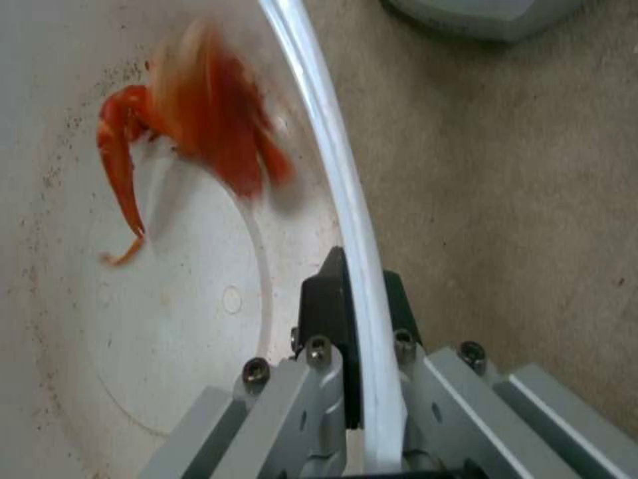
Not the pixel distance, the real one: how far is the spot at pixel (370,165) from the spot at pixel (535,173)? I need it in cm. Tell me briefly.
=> The straight-line distance between the spot at pixel (370,165) and the spot at pixel (535,173) is 32.8cm.
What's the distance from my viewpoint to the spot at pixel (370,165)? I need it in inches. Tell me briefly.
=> In this image, the depth of the spot at pixel (370,165) is roughly 29.6in.
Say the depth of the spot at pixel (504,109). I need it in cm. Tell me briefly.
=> The range from the camera to the spot at pixel (504,109) is 63.8cm.
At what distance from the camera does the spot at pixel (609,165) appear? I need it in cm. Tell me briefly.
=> The distance from the camera to the spot at pixel (609,165) is 58.0cm.
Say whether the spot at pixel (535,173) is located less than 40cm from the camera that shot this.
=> Nope.
